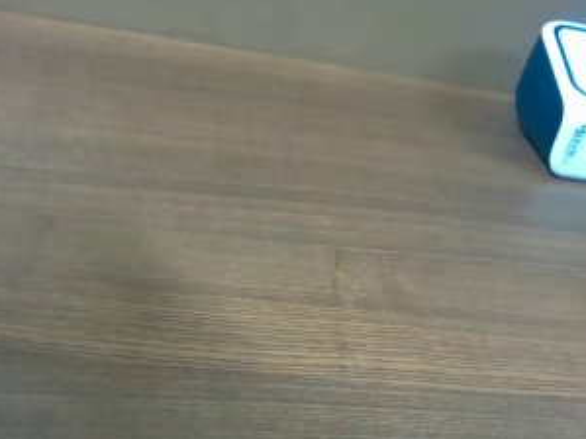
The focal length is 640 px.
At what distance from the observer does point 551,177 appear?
51.8 centimetres

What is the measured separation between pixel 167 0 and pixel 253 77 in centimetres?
10.6

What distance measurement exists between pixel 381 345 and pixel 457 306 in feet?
0.209

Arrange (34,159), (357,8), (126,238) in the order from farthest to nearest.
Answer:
1. (357,8)
2. (34,159)
3. (126,238)

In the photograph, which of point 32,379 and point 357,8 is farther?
point 357,8

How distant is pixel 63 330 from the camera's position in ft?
0.996

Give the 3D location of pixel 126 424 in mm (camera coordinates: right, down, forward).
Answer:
(-71, 88, 268)

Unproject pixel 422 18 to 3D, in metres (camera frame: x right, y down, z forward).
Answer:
(0.119, -0.184, 0.598)

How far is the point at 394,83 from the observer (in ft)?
1.993

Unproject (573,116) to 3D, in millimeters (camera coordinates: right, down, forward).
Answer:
(218, -80, 497)

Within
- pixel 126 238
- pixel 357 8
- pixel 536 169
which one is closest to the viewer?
pixel 126 238

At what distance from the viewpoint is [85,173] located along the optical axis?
0.407m

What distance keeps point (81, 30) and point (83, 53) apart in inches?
1.90

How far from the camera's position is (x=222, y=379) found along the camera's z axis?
297 mm

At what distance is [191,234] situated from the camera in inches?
14.89

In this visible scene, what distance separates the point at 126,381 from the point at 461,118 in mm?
400

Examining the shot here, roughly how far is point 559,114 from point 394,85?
0.157 metres

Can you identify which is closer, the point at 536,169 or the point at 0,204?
the point at 0,204

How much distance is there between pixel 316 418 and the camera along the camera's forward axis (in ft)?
0.944

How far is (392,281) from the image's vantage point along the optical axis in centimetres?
37.8

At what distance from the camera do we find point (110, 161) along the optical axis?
0.422m

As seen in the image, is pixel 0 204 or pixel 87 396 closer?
pixel 87 396

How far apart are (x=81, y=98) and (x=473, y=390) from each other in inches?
13.55
